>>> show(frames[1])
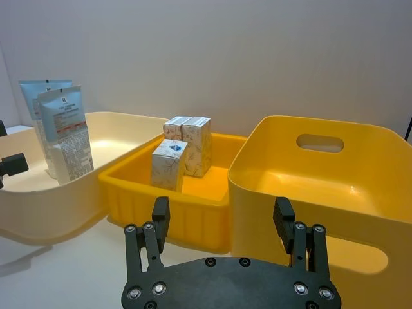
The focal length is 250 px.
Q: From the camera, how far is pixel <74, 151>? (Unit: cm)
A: about 35.6 centimetres
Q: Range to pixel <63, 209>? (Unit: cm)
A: about 30.4 centimetres
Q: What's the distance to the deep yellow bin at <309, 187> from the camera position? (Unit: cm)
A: about 45.2 centimetres
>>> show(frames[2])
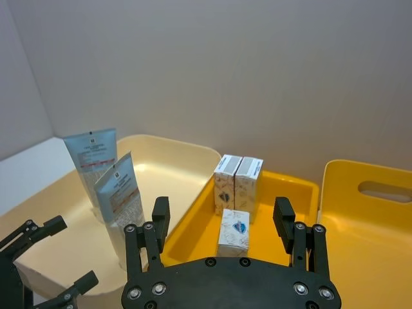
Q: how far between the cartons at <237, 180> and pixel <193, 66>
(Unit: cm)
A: about 22.4 centimetres
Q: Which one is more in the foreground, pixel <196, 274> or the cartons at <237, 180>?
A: pixel <196, 274>
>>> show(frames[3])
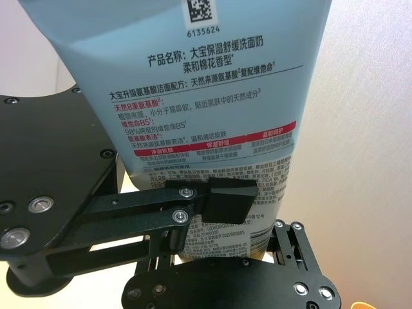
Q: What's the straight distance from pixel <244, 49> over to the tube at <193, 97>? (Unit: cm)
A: about 1.5 centimetres
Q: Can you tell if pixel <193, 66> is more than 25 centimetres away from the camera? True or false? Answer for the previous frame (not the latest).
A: true
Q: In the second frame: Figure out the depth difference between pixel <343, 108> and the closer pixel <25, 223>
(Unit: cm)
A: about 12.3 centimetres
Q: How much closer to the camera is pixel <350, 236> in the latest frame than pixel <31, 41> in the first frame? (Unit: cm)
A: 31.8 centimetres
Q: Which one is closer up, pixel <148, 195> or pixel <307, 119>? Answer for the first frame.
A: pixel <148, 195>
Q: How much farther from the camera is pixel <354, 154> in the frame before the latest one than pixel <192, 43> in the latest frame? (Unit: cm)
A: 36.1 centimetres
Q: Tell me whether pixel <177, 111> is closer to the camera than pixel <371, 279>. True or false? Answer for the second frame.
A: false
